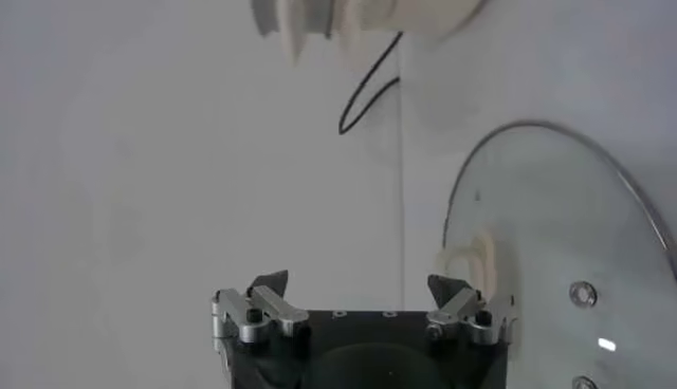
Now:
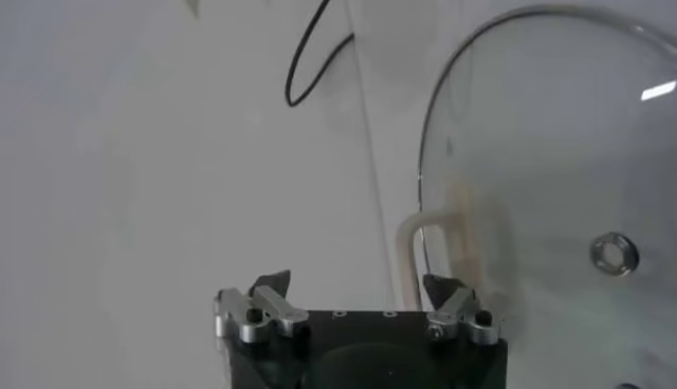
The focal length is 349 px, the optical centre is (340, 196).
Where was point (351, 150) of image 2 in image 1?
[384, 177]
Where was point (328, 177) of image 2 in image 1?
[361, 197]
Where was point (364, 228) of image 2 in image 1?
[386, 246]
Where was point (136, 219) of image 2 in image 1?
[194, 211]
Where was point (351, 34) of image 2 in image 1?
[397, 78]
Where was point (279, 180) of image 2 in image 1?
[319, 194]
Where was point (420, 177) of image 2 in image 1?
[448, 216]
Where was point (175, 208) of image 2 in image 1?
[227, 206]
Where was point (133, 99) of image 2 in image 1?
[206, 109]
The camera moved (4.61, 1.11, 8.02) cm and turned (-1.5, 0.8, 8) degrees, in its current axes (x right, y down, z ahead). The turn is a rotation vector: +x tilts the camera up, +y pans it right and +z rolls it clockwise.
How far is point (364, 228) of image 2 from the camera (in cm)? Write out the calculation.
Match in image 1: (386, 246)
Lens distortion: small
With the camera's turn undone = (386, 246) rotated by (1.5, -0.8, -8) degrees = (387, 230)
Disparity in x = 387 - 364 = 23 px
Pixels from centre = 387 - 340 = 47 px
Depth = (focal length * move right - pixels from centre * move ahead) / disparity = (349 * 4.61 - 47 * 8.02) / 23 = (1608.89 - 376.94) / 23 = 1231.95 / 23 = 53.6 cm
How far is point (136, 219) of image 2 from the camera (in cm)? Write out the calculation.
Match in image 1: (194, 211)
Lens distortion: small
With the camera's turn undone = (194, 211) rotated by (1.5, -0.8, -8) degrees = (191, 223)
Disparity in x = 191 - 136 = 55 px
Pixels from centre = 191 - 340 = -149 px
Depth = (focal length * move right - pixels from centre * move ahead) / disparity = (349 * 4.61 - (-149) * 8.02) / 55 = (1608.89 - (-1194.98)) / 55 = 2803.87 / 55 = 51.0 cm
